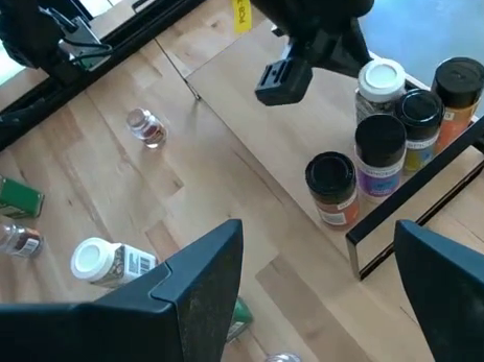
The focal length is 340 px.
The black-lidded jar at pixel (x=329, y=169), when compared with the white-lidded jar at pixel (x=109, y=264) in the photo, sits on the right.
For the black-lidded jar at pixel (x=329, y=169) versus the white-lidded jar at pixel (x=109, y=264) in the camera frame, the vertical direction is up.
